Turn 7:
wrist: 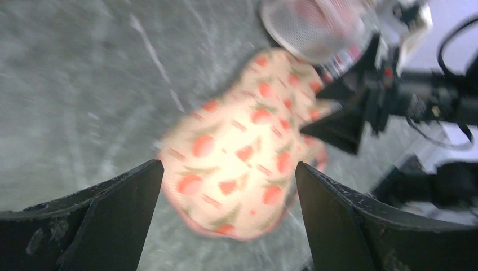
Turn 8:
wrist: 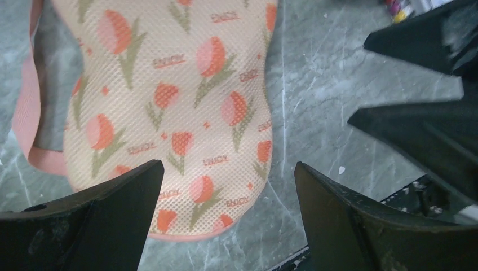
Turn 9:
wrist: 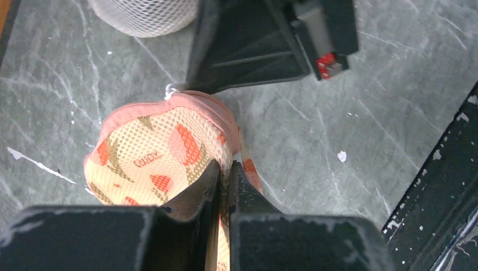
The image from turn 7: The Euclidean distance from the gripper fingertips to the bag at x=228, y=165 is 14.0 centimetres.
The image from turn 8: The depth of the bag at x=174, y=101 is 19.0 centimetres.
